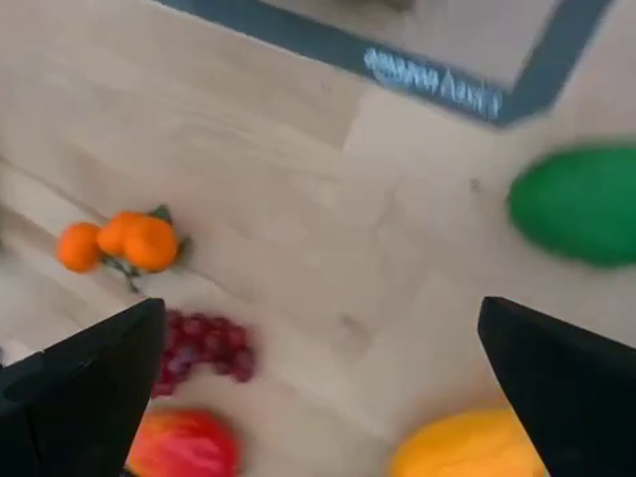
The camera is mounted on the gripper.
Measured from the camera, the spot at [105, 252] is 350 mm away.
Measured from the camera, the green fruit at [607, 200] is 216 mm away.
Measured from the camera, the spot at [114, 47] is 357 mm away.
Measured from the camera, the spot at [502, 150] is 279 mm away.
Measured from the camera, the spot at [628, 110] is 257 mm away.
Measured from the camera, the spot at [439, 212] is 296 mm away.
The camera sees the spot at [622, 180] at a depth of 214 mm.
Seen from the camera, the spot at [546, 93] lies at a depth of 268 mm.
